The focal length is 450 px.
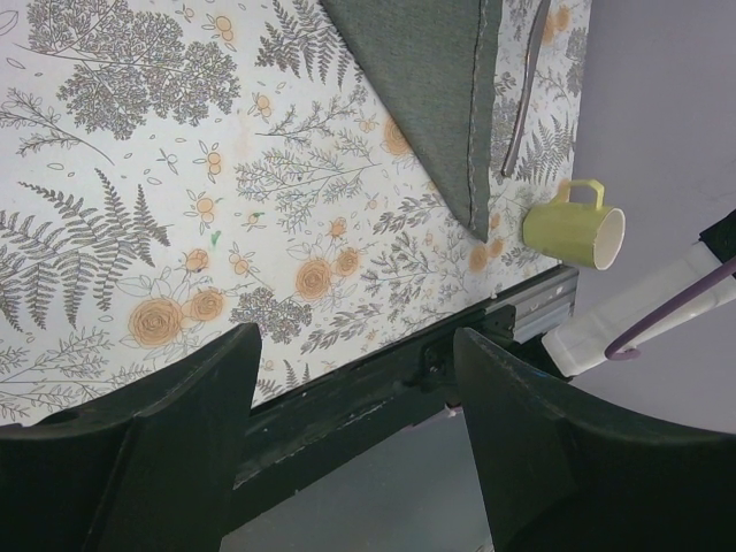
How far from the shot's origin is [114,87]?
0.961 ft

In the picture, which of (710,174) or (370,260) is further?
(710,174)

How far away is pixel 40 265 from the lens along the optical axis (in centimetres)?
29.2

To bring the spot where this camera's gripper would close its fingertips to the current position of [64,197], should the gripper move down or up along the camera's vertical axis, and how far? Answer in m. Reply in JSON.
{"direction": "up", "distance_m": 0.072}

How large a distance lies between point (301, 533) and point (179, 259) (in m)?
0.362

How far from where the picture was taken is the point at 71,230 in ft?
0.978

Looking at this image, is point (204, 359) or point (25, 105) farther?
point (25, 105)

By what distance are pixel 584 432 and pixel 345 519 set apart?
577mm

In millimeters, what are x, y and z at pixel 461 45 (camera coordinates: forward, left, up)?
(477, -109, 250)

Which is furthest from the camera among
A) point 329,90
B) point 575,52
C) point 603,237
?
point 575,52

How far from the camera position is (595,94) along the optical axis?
2.224 ft

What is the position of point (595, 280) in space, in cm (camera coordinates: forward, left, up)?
(77.6, -40.9, 0.0)

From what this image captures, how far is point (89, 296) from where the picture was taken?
31.5 centimetres

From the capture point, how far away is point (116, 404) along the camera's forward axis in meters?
0.081

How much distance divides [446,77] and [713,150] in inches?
15.78

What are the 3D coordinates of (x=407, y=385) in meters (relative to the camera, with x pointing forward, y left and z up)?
(0.573, -0.062, -0.134)

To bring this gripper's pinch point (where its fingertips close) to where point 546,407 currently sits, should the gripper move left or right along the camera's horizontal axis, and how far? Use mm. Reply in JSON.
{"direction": "right", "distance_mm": 35}

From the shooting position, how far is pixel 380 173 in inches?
17.92

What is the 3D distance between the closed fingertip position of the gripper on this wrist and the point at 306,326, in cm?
30.2

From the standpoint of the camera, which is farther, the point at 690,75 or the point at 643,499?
the point at 690,75

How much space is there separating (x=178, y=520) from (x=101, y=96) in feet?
0.966

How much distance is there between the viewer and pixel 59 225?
0.293m

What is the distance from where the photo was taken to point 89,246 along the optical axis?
1.007ft

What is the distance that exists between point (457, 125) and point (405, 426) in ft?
1.246

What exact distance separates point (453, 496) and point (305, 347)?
44.8 cm

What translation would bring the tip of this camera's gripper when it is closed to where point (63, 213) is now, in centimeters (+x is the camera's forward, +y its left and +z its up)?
(14.3, 19.2, 6.2)

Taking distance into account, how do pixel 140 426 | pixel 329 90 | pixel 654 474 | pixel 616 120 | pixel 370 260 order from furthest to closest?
pixel 616 120 → pixel 370 260 → pixel 329 90 → pixel 140 426 → pixel 654 474
